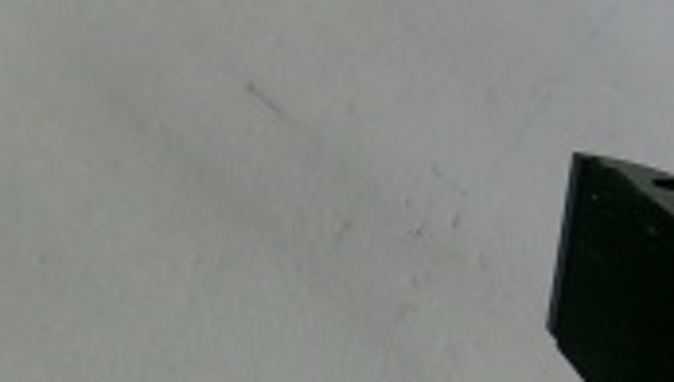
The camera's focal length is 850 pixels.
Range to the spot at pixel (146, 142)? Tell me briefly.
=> Approximately 21.7 centimetres.
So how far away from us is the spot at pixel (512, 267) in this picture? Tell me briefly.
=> 24.1 centimetres.
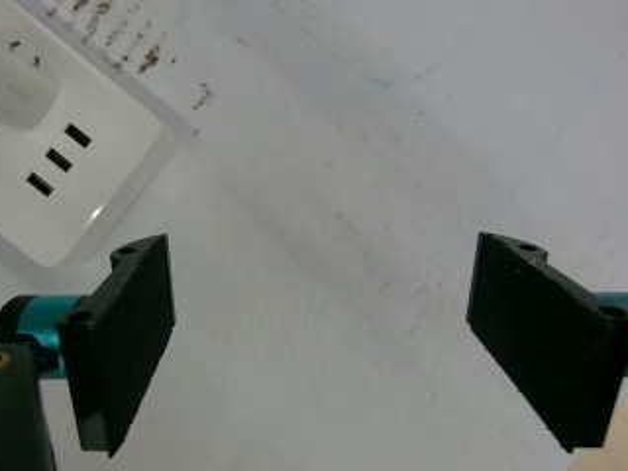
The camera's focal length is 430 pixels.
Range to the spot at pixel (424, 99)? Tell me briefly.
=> Approximately 22.6 centimetres.
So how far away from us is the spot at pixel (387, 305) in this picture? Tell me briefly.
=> 22.9 centimetres.
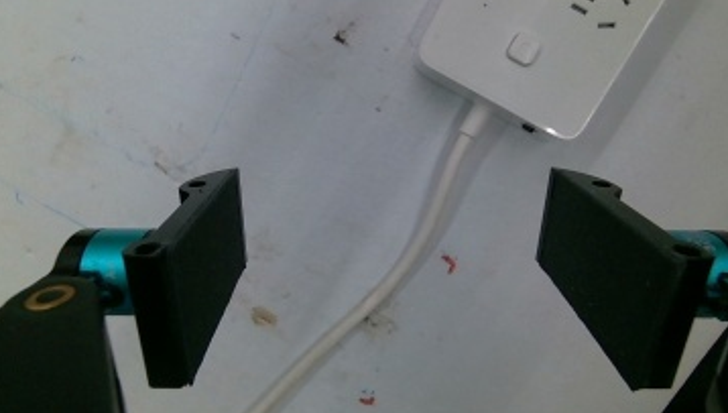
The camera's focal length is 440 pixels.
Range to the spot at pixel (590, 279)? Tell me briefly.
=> Approximately 9.5 centimetres.
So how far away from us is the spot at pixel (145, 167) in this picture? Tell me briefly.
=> 25.2 centimetres.
